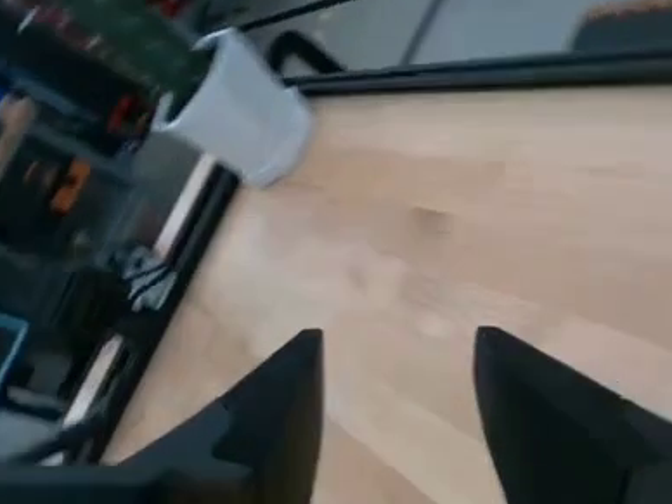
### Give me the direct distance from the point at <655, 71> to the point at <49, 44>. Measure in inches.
Approx. 170.6in.

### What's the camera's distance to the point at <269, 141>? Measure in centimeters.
Approx. 64.2cm.

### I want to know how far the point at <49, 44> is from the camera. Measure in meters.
Approx. 3.864m.

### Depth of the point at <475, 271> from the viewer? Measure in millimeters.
Approx. 405mm.

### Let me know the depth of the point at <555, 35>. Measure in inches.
Approx. 64.9in.

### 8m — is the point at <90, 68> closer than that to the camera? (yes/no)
Yes.

